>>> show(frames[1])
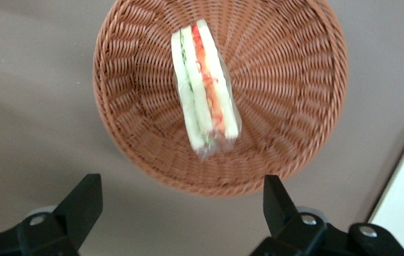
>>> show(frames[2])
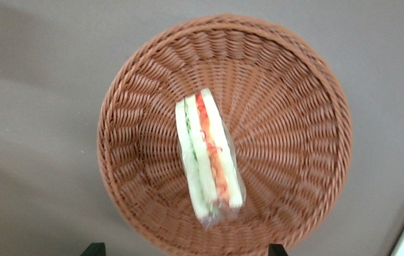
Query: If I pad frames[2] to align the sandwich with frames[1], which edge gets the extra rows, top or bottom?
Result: bottom
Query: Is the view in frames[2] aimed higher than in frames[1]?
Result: yes
